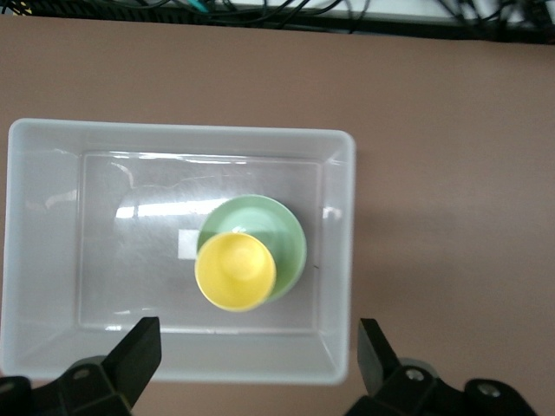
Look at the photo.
What side-to-side motion aligns the claw with the box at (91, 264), in cm? Reply in plain English. -> The left/right displacement of the box relative to the tool tip is 21.9 cm left.
How far must I push the gripper forward so the fingertips line up with the box, in cm? Reply in plain English. -> Moving straight along its axis, the tool tip reaches the level of the box after 24.0 cm.
